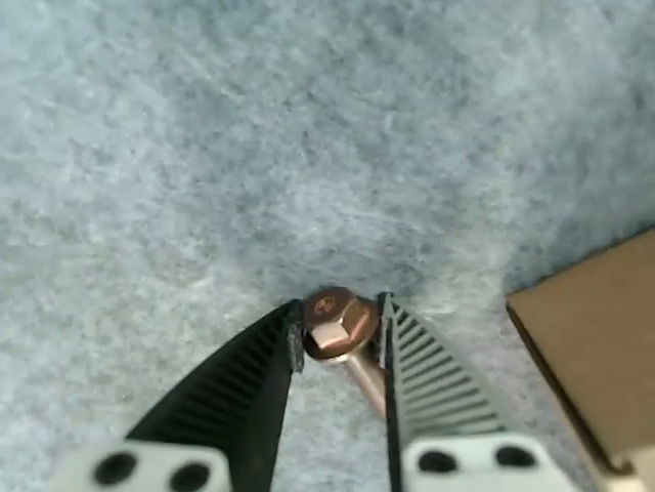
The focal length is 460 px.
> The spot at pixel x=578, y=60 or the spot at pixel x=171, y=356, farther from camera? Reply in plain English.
Between the spot at pixel x=578, y=60 and the spot at pixel x=171, y=356, the greater distance from the camera belongs to the spot at pixel x=171, y=356.
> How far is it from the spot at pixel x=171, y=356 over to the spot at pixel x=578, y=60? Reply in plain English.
From the spot at pixel x=171, y=356 to the spot at pixel x=578, y=60 it is 4.8in.
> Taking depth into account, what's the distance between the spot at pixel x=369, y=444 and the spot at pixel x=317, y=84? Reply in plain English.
The direct distance between the spot at pixel x=369, y=444 and the spot at pixel x=317, y=84 works out to 4.1in.
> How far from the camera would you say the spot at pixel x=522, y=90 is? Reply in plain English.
The spot at pixel x=522, y=90 is at a depth of 3.9in.
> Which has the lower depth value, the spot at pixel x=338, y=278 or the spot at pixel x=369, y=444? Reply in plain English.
In this photo, of the spot at pixel x=338, y=278 and the spot at pixel x=369, y=444, the one closer to the camera is the spot at pixel x=338, y=278.
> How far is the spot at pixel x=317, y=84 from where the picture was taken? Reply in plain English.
The estimated depth of the spot at pixel x=317, y=84 from the camera is 3.9in.
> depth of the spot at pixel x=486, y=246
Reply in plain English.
The camera sees the spot at pixel x=486, y=246 at a depth of 4.4in.
